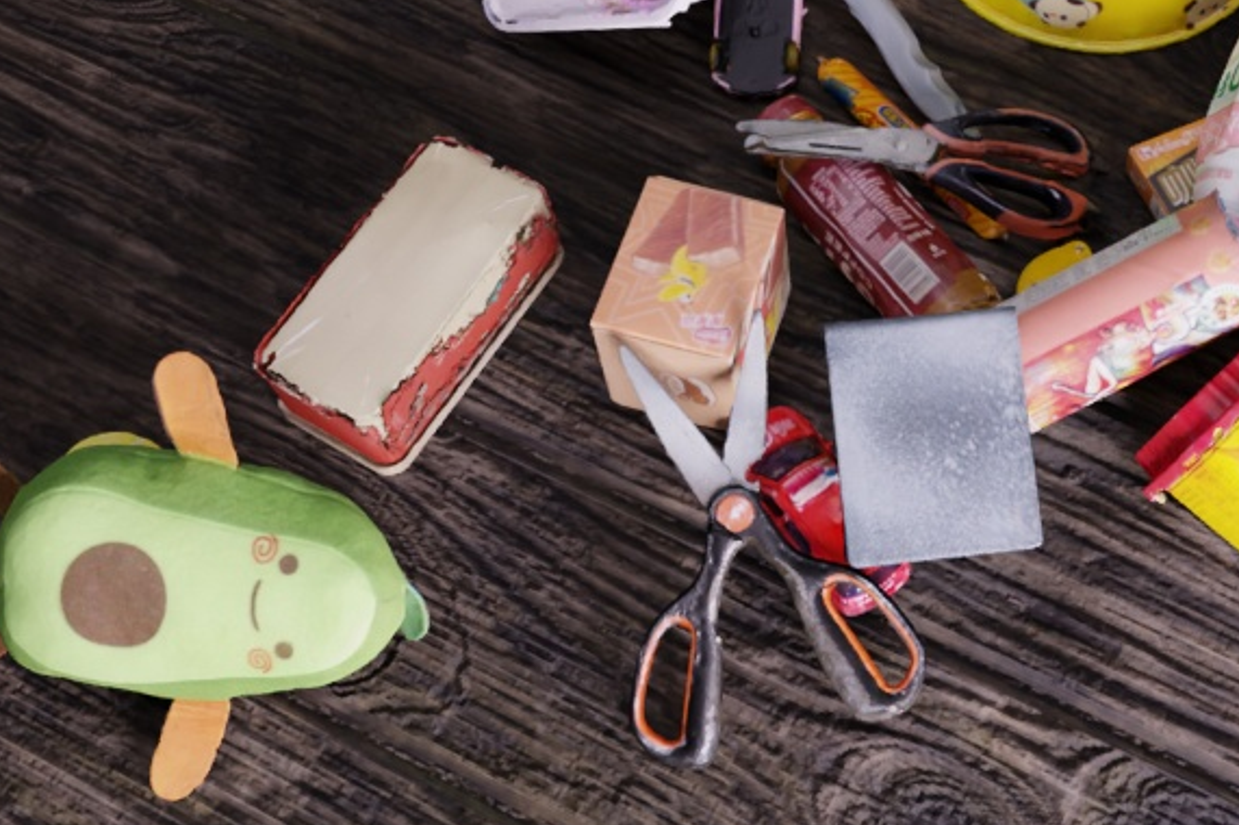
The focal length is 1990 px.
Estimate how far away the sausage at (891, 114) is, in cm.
115.1
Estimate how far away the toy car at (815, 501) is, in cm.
103.0
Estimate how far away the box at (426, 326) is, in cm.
107.3
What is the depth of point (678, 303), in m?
1.022
